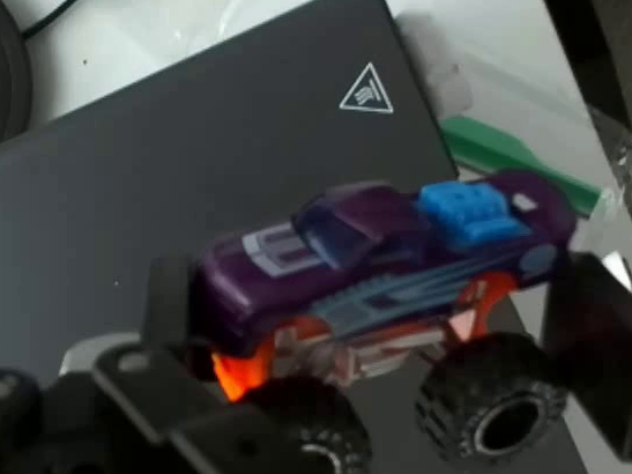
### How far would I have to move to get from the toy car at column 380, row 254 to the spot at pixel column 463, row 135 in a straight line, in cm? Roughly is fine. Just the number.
35

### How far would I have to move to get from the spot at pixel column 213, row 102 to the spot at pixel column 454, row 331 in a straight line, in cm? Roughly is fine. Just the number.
13

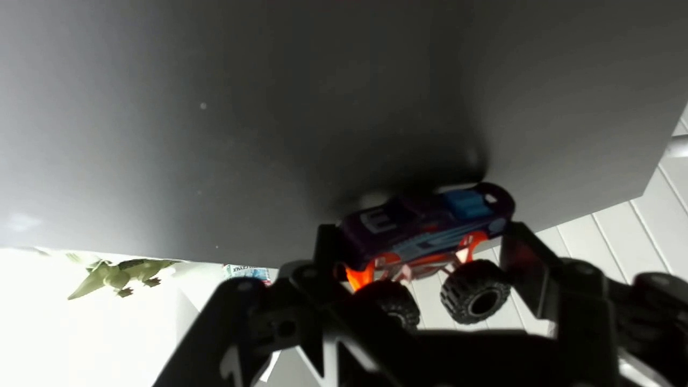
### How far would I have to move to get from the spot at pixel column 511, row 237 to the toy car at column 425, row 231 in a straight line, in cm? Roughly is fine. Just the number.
4

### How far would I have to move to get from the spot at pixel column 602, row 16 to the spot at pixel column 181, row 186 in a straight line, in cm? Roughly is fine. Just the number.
11

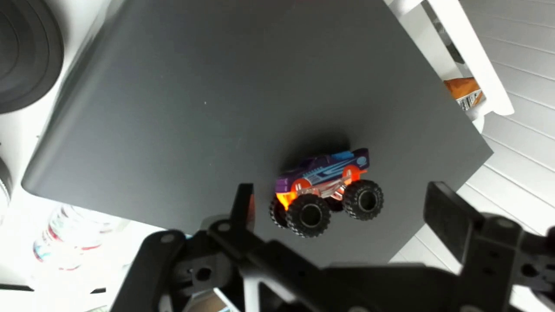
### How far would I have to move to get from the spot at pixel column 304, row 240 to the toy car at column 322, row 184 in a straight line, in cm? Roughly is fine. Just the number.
10

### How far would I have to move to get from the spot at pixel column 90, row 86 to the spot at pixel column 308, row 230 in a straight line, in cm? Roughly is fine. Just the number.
14

